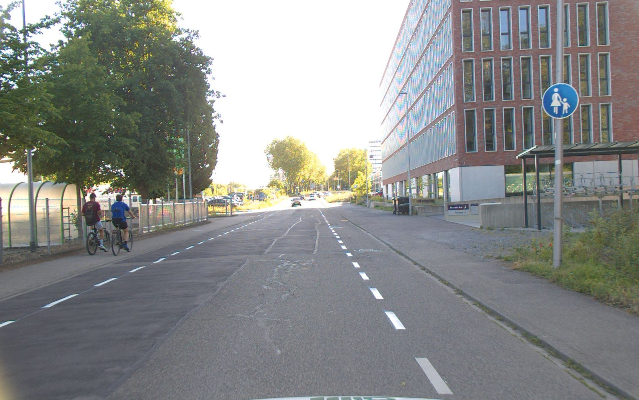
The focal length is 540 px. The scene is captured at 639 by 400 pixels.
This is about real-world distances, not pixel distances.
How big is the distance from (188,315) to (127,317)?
85 cm

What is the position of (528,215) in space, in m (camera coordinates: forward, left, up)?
(22.90, -8.69, -0.75)

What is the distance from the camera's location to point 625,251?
10.7 metres

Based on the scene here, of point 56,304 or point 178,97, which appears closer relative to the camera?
point 56,304

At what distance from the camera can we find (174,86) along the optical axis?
26.0 meters

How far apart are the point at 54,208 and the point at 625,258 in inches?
613

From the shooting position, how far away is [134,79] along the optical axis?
78.9ft

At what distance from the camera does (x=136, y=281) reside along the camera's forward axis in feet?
35.2

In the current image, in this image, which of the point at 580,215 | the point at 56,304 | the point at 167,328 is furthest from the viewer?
the point at 580,215

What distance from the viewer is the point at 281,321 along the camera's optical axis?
22.2 feet

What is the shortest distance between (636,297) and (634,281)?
3.85 feet

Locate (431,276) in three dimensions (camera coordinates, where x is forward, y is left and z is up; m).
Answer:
(10.63, -2.12, -1.51)

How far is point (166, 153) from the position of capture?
88.0 ft

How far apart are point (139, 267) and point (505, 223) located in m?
16.3

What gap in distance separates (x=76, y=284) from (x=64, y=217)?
11037 mm

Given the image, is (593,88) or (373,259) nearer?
(373,259)

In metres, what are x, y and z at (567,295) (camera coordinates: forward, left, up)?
(8.06, -3.64, -1.41)

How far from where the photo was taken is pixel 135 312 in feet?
24.3

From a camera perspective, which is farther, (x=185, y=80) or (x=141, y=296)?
(x=185, y=80)

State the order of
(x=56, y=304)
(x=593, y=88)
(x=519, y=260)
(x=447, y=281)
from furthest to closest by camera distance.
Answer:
(x=593, y=88) > (x=519, y=260) > (x=447, y=281) > (x=56, y=304)

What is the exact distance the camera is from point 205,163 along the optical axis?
181 ft

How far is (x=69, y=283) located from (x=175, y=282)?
291 cm

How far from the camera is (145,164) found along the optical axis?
24.2 meters
